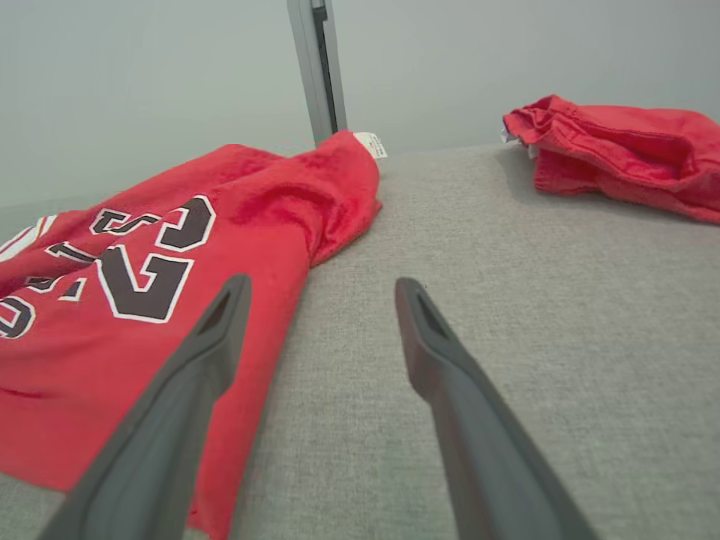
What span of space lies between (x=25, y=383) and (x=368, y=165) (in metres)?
0.244

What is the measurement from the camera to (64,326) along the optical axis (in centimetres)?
18.8

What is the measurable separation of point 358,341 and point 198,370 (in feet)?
0.388

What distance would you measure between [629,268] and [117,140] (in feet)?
2.640

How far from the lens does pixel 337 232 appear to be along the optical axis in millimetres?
248

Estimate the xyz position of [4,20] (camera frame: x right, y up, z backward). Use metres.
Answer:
(-0.601, 0.425, -0.532)

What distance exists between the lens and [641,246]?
0.718 feet

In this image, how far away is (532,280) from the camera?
0.674ft

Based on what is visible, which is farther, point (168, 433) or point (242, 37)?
point (242, 37)

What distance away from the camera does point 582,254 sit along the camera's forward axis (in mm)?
218

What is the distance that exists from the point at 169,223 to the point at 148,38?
50.8cm

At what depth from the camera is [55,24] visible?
53.6 cm

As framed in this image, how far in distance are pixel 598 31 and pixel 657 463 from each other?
2.012 feet

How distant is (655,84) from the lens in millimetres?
567

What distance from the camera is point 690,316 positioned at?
18.0cm

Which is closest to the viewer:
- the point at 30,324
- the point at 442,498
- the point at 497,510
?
the point at 497,510

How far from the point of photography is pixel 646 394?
0.504 ft

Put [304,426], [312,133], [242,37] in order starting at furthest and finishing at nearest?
[312,133] > [242,37] > [304,426]

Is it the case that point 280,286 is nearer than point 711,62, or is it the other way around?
point 280,286

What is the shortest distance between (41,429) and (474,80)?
0.651 metres

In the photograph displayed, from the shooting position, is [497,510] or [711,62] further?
[711,62]

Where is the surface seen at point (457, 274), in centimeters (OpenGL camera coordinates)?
(5.4, -0.2, -21.4)

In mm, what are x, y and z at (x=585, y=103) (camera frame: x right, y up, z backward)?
(351, 260, -590)
